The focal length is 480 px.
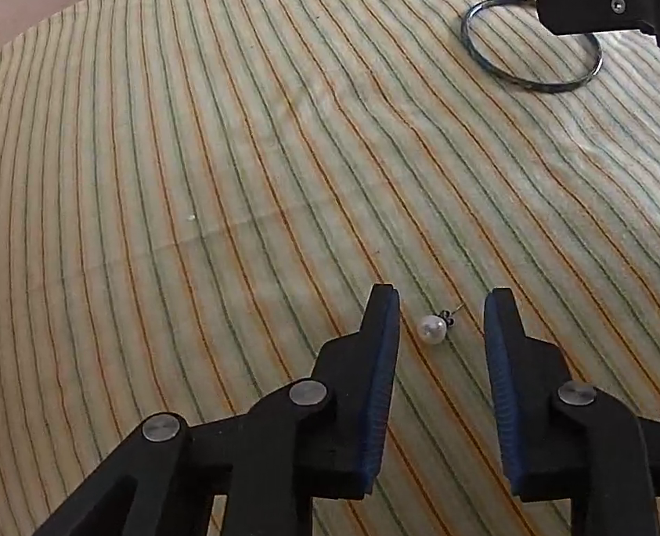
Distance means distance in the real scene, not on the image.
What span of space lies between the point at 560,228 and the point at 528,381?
0.086m

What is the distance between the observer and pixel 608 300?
134mm

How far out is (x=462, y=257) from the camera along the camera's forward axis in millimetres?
147

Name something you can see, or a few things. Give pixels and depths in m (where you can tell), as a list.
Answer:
- thin blue bangle (531,44)
- striped cloth (247,124): 0.182 m
- pearl stud earring (433,329): 0.136 m

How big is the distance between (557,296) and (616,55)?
13.8 centimetres

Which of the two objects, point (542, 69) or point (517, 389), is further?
point (542, 69)

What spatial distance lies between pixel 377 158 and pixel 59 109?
0.158 metres

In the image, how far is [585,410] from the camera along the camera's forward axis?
0.069 m

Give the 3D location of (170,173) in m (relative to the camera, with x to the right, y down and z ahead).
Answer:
(-0.061, -0.033, 0.174)

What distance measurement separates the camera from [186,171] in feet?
0.569

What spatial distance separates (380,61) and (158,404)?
15.9cm

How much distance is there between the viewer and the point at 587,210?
15.0cm

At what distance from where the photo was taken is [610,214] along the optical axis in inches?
5.77

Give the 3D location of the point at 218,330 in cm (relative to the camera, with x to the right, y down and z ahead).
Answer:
(-3.4, 2.0, 14.4)

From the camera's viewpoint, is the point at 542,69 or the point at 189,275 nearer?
the point at 189,275

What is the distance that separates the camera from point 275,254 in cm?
15.4

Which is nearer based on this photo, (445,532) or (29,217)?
(445,532)

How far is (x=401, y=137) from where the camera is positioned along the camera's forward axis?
17.1 cm
